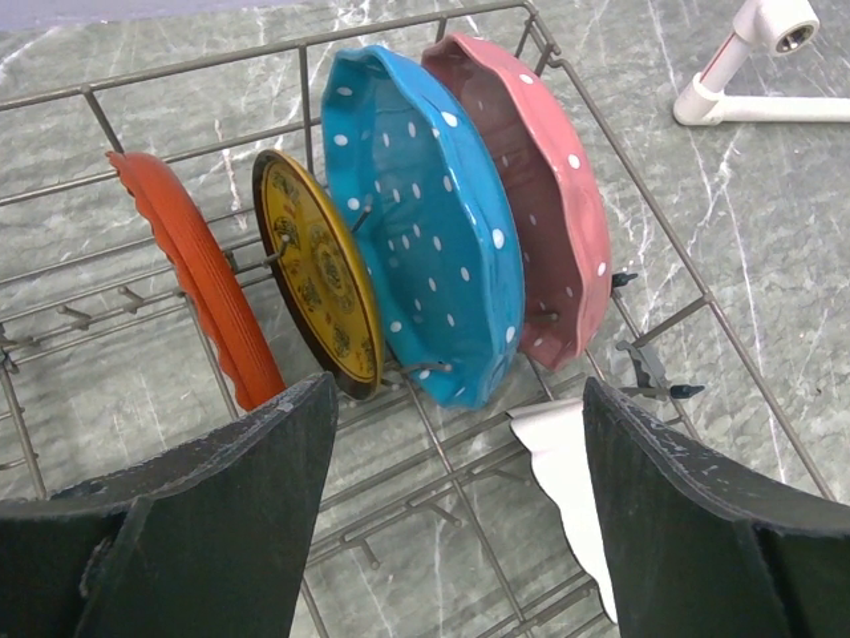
Input: After going 3 inches forward, am I still short of the blue plate at (408, 162)? (Y/N)
Output: Y
Input: Robot, how far are your fingertips from the pink scalloped plate at (521, 122) (inches)? Roughly is fine.
Output: ~6 inches
Input: Should the hand be moved left or right to match up with the blue plate at (408, 162)?
Output: Left
